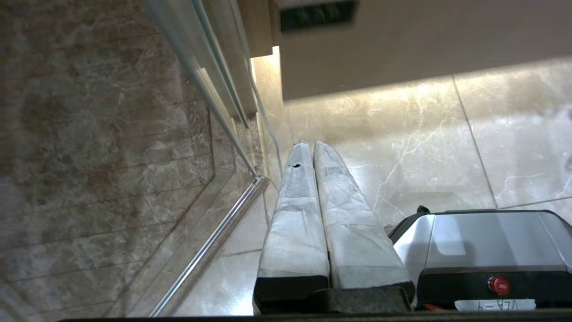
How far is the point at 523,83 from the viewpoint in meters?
0.825

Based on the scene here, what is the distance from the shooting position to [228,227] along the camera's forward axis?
715 mm

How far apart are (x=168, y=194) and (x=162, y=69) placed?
0.373m

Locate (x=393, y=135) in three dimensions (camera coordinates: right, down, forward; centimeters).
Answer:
(30.7, -9.4, 80.1)

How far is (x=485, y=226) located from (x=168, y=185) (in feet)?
2.280

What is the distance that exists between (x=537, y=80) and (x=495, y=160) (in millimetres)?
291

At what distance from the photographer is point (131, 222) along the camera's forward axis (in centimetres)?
72.2

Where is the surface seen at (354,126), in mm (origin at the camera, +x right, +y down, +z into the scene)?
(200, -121, 811)

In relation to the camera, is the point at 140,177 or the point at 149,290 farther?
the point at 140,177

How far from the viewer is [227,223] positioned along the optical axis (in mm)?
711

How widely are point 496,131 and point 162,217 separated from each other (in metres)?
0.926

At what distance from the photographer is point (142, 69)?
842 mm

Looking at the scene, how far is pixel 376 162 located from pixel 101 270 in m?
0.736

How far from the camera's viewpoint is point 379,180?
77.2cm

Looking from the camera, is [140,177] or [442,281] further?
[140,177]

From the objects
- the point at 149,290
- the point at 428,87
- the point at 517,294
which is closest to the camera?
the point at 517,294

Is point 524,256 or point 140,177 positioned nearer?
point 524,256

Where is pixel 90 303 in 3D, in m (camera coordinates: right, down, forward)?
(-0.445, 0.310, 0.677)

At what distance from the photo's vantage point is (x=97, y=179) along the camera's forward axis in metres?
0.756

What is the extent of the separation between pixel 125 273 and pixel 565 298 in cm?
85.9

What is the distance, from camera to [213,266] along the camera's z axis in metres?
0.712

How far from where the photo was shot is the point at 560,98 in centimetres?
81.0

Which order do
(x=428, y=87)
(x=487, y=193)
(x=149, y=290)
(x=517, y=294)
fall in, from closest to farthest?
(x=517, y=294) < (x=149, y=290) < (x=487, y=193) < (x=428, y=87)
